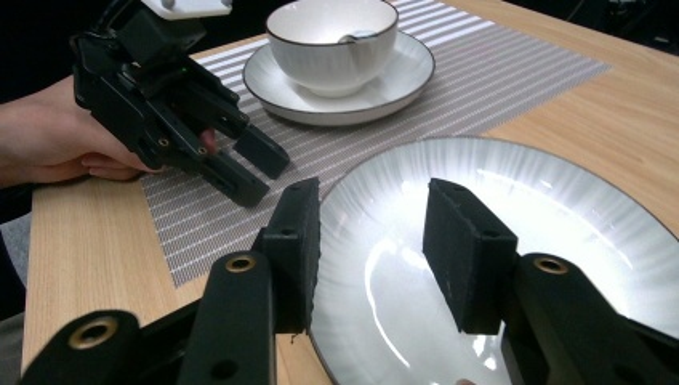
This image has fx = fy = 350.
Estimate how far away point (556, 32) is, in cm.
41.9
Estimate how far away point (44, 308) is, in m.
0.203
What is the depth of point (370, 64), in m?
0.283
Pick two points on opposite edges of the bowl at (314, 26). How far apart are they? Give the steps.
Actual span ≈ 10.1 cm
Edge pixels: (271, 48), (393, 48)
Span in the image = 393 - 271 = 122 px
